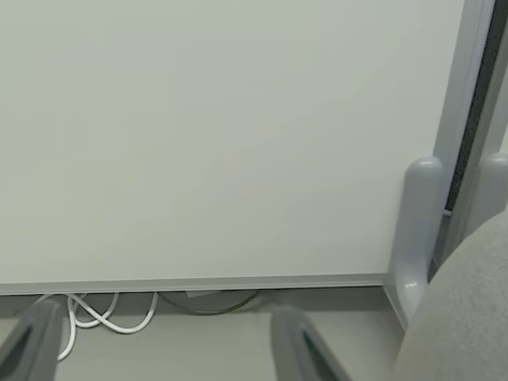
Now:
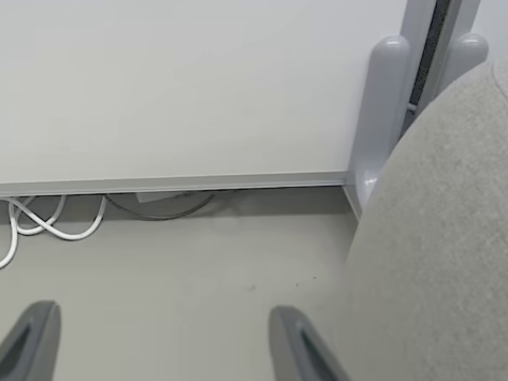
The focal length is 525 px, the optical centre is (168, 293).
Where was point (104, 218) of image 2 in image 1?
[156, 313]
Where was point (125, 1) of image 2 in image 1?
[182, 130]
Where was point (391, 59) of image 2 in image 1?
[425, 177]
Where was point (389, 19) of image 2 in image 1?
[422, 139]
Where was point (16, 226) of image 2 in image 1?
[74, 319]
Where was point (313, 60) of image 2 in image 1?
[352, 176]
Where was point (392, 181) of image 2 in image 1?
[434, 309]
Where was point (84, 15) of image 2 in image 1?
[145, 142]
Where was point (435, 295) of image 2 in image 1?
out of view
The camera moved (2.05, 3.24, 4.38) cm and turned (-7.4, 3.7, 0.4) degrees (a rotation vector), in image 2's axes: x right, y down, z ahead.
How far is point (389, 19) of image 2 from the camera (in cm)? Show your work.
In image 1: (422, 139)
Lens distortion: too large to triangulate
Depth ≈ 52.7 cm
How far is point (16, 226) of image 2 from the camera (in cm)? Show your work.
In image 1: (74, 319)
Lens distortion: small
Corrected for the turn = (74, 319) rotated by (7.4, -3.7, -0.4) degrees = (38, 252)
Shift in y = 252 − 226 = 26 px
Pixels from centre = 252 − 293 = -41 px
Depth = (focal length × move down − pixels from centre × move ahead) / shift = (525 × 3.24 − (-41) × 4.38) / 26 = (1701 − (-179.58)) / 26 = 1880.58 / 26 = 72.3 cm
